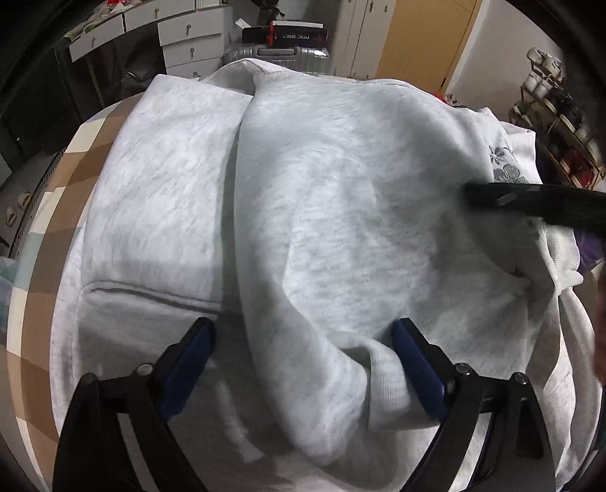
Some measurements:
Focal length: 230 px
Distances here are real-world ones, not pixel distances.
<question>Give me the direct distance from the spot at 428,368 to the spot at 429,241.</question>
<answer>2.7 inches</answer>
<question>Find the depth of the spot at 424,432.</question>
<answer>2.6 inches</answer>
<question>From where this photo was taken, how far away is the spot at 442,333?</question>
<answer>4.0 inches</answer>
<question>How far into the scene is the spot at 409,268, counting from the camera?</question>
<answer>4.3 inches</answer>
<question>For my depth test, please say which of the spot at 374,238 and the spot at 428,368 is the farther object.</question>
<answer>the spot at 374,238</answer>
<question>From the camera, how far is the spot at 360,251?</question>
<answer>4.2 inches</answer>
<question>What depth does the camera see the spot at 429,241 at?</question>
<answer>4.4 inches</answer>
